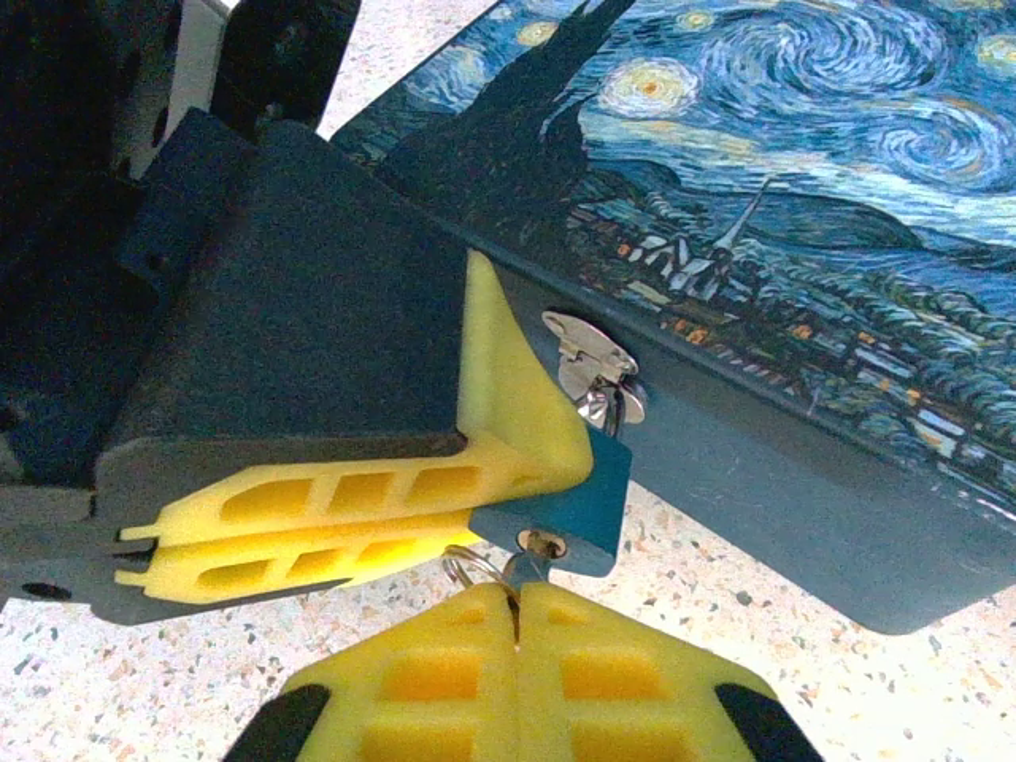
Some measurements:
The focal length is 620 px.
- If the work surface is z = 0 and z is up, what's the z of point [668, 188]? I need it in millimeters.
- 75 mm
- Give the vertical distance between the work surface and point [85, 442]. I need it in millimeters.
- 119 mm
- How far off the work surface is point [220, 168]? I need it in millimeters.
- 116 mm
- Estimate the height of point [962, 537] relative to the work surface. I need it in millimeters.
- 62 mm
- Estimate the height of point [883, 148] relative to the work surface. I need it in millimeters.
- 75 mm
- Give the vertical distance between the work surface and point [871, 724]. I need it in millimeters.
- 0 mm
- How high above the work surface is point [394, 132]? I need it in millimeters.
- 75 mm
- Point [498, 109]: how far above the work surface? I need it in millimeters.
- 75 mm
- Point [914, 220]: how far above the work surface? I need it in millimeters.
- 75 mm
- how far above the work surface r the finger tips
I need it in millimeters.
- 70 mm
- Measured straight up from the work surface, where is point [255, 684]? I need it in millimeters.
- 0 mm
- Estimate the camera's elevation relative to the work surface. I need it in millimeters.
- 166 mm
